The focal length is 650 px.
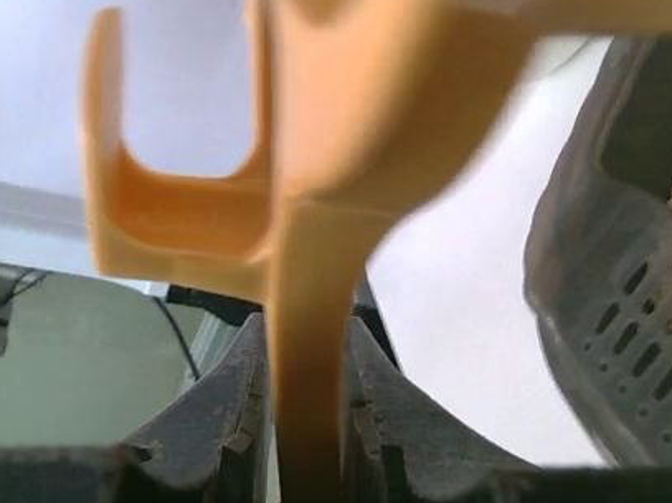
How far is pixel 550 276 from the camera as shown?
0.23m

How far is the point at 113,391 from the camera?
3.776ft

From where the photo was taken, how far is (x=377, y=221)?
0.277 ft

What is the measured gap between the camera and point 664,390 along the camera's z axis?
0.18 meters

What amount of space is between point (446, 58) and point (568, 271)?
0.575ft

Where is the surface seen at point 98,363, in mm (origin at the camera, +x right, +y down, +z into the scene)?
(-412, 195, 1102)

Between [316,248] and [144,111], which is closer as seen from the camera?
[316,248]

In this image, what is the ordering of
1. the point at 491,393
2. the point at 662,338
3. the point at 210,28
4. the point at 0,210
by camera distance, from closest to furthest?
the point at 662,338
the point at 491,393
the point at 0,210
the point at 210,28

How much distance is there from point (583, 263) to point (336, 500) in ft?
0.50

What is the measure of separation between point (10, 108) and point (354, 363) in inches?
30.70

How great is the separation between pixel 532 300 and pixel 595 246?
1.18 inches

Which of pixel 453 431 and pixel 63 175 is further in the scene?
pixel 63 175

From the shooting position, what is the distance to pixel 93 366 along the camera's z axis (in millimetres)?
1105

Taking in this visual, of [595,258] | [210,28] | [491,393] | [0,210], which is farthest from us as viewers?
[210,28]

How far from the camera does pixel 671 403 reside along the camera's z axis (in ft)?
0.59

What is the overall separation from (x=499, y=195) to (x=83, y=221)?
0.32 m

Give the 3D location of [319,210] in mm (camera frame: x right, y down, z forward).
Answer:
(-2, -5, 83)

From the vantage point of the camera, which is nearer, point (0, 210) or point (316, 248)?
point (316, 248)

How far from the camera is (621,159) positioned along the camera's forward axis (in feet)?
0.77

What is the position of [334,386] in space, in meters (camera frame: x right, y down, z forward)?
(0.000, 0.020, 0.097)

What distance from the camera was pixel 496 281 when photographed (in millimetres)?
383

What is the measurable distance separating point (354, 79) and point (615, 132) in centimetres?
18.7

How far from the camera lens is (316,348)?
9.4cm
